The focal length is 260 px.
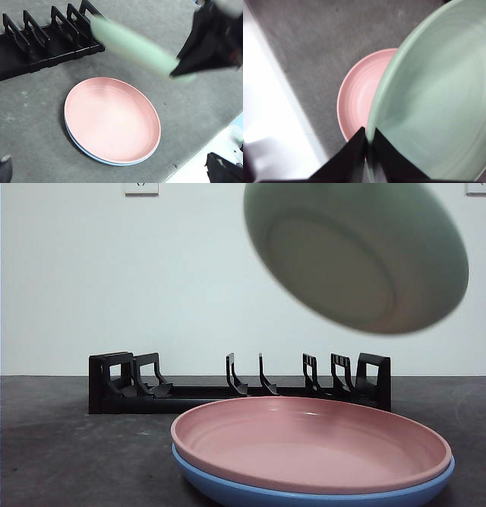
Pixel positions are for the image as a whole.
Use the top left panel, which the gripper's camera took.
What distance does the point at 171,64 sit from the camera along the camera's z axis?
43.9cm

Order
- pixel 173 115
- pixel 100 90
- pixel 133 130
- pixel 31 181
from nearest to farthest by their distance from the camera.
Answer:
pixel 31 181
pixel 133 130
pixel 100 90
pixel 173 115

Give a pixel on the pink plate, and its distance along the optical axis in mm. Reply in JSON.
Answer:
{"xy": [111, 119], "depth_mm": 541}

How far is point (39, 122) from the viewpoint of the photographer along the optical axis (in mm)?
489

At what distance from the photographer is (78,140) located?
18.36 inches

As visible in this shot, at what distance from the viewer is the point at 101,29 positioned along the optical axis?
478 mm

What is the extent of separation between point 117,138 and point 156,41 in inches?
15.68

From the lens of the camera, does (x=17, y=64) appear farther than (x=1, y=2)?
No

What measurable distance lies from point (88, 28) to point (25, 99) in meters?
0.24

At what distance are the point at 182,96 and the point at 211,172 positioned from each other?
57.3 cm

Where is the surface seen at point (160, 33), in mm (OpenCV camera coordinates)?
(124, -185, 841)

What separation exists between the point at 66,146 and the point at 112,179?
0.10 m

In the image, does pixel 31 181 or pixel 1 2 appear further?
pixel 1 2

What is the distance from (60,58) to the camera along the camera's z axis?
601 millimetres

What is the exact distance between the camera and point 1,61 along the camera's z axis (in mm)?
547

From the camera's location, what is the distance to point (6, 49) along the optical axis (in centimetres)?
57.3

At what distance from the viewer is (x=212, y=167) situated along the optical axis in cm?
11.6

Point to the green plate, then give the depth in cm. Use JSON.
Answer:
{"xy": [134, 47], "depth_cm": 45.8}

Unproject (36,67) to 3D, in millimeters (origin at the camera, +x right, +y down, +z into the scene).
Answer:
(-186, -52, 561)
